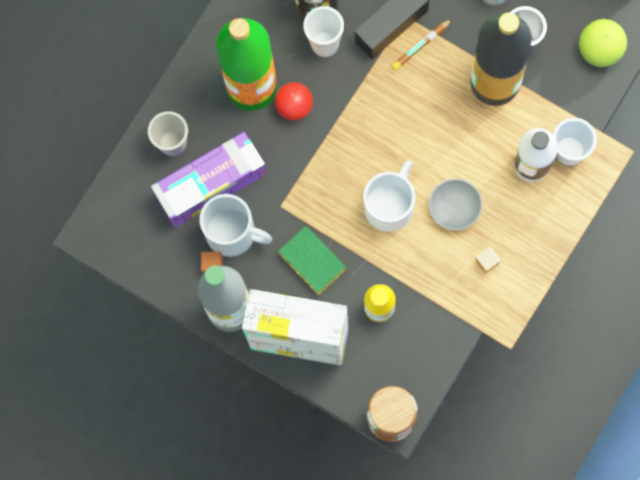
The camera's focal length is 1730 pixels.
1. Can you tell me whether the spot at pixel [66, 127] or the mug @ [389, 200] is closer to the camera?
Pretty sure it's the mug @ [389, 200].
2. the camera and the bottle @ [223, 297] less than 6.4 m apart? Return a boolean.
true
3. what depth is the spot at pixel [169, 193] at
It's about 2.94 m away.
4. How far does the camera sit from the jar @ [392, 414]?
2.80 m, roughly.
